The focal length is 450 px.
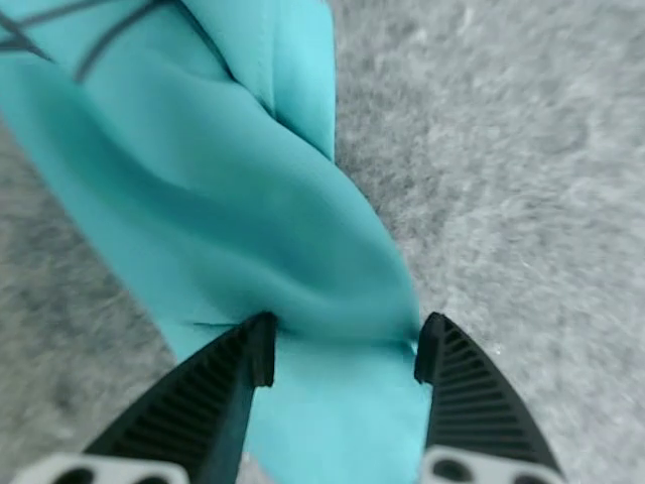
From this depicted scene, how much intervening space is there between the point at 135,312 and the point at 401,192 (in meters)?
0.10

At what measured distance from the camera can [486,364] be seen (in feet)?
0.34

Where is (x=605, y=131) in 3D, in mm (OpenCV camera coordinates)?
(89, -36, 147)

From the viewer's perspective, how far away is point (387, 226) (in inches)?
5.97

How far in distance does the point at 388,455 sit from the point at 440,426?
64 millimetres

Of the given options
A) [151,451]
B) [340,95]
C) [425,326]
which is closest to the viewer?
[151,451]

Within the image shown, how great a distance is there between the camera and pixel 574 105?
0.15 m

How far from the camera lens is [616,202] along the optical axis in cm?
14.7

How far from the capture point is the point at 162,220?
139 mm

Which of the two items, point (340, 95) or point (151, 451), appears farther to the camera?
point (340, 95)

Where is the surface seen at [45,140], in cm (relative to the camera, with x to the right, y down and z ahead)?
(-8.5, -3.0, 13.6)

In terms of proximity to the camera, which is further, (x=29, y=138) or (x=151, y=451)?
(x=29, y=138)

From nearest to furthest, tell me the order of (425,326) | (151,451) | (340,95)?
(151,451), (425,326), (340,95)

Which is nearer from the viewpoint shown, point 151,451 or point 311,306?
point 151,451

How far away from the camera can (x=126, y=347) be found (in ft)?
0.52

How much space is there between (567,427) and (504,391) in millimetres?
79

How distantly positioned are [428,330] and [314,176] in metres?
0.05

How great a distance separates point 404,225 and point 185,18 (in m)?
0.09

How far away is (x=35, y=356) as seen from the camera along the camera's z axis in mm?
161

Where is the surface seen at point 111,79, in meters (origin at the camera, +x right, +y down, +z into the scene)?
(-0.063, -0.047, 0.132)

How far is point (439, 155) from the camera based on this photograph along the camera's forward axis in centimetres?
15.0

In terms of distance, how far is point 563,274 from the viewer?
149mm

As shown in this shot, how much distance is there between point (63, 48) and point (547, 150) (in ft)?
0.49
